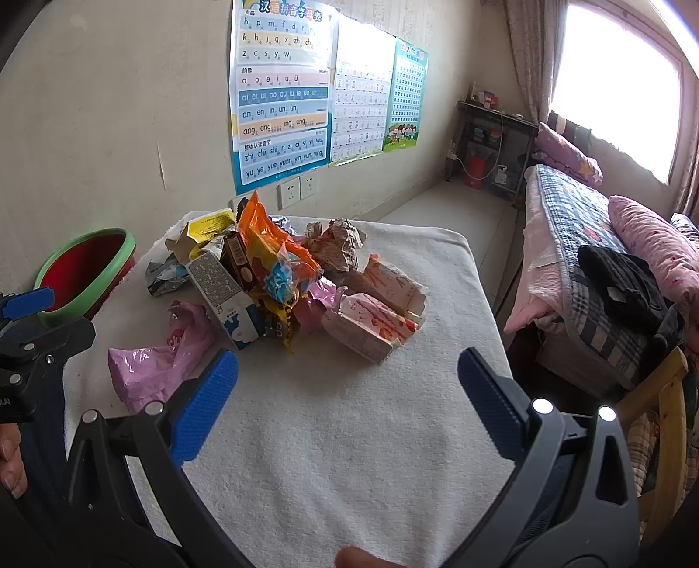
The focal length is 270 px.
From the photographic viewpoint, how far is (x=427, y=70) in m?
1.142

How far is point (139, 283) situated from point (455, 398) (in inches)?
17.07

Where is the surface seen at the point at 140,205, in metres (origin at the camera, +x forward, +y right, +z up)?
(0.453, -0.461, 0.155)

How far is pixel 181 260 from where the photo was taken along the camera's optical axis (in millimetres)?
301

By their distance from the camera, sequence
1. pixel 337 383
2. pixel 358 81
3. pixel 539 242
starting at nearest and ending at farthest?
pixel 337 383
pixel 539 242
pixel 358 81

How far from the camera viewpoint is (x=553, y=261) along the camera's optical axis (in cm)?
39.1

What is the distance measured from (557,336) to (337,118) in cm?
91.2

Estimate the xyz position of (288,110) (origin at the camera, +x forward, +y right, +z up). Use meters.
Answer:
(0.667, -0.172, 0.478)

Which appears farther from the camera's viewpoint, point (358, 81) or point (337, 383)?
point (358, 81)

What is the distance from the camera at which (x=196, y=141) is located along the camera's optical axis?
50.1cm

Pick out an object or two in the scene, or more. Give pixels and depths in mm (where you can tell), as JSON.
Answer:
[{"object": "dark shelf", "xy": [494, 149], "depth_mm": 1902}, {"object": "wooden chair", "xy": [664, 420]}, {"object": "bed", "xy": [574, 226], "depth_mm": 504}]

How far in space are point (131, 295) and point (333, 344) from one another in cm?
29.5

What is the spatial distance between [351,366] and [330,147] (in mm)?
837

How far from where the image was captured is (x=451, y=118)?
1.723m

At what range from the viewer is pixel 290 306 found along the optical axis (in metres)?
0.249

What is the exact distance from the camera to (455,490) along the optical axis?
0.512 feet

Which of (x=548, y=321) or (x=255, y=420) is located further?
(x=548, y=321)

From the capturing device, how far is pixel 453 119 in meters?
1.771
